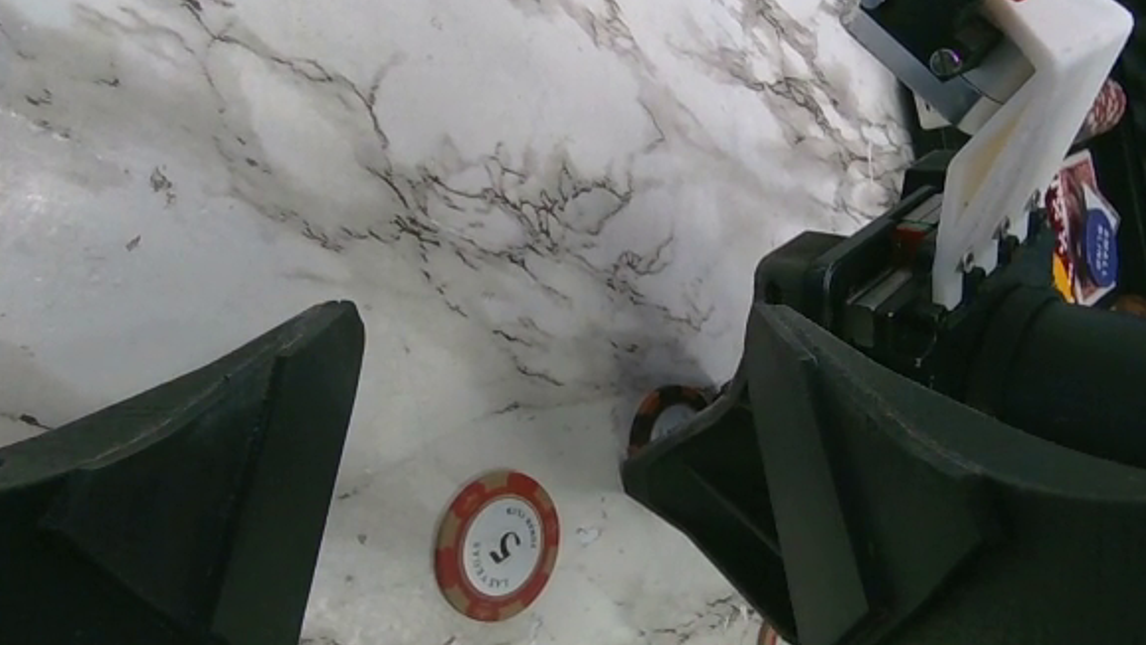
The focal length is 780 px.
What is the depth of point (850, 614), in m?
0.094
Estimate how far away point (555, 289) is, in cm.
24.1
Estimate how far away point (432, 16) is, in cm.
22.3
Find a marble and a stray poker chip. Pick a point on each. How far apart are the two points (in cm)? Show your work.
Marble: at (450, 36), depth ~ 22.6 cm
Stray poker chip: at (497, 537), depth ~ 21.7 cm
Gap across the image ~ 14.3 cm
Depth gap = 22.6 - 21.7 = 0.9 cm
Straight-line distance = sqrt(gap across the image**2 + depth gap**2) = sqrt(14.3**2 + 0.9**2) = 14.3 cm
